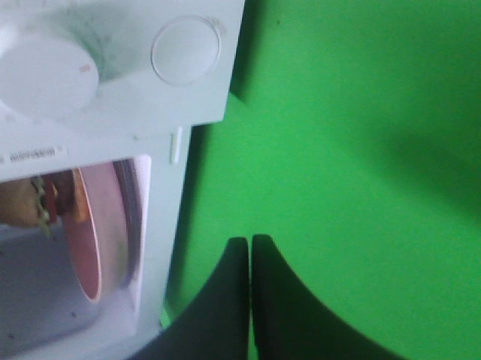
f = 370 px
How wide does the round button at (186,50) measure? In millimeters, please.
33
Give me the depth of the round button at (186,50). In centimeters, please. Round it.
17
